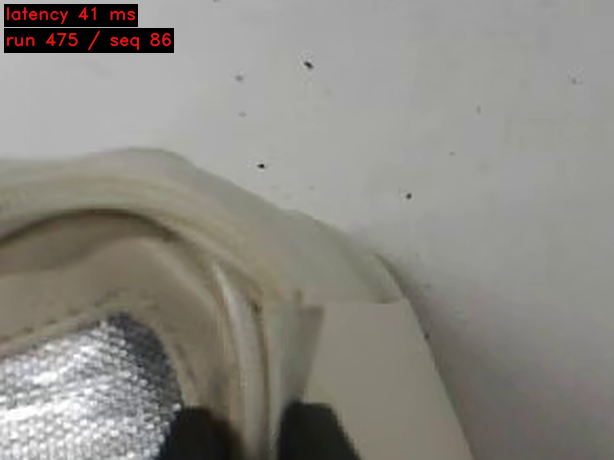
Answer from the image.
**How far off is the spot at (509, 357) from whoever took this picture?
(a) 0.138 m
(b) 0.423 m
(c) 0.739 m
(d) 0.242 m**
d

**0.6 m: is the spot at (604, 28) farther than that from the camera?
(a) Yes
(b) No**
b

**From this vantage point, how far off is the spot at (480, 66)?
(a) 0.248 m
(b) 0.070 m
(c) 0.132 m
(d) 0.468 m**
a

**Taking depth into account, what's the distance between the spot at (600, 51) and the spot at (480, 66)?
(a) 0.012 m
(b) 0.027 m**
b

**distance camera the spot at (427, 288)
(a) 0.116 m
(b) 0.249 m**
b

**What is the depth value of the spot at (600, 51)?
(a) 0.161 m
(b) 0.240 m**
b

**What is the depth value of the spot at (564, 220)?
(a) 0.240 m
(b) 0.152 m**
a

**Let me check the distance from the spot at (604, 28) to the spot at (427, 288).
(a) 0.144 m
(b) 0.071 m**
b

